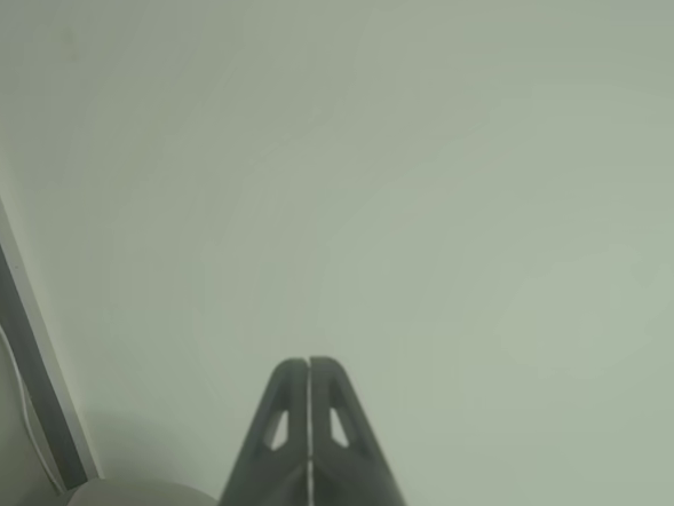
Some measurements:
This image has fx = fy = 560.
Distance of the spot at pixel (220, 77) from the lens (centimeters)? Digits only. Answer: 69.3
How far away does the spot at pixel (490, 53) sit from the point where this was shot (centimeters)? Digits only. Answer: 67.5
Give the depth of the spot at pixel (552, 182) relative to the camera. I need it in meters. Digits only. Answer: 0.725
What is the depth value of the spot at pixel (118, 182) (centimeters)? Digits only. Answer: 74.5
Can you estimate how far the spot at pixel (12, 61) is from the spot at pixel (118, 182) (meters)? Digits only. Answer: 0.185
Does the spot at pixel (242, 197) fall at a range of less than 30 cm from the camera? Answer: No
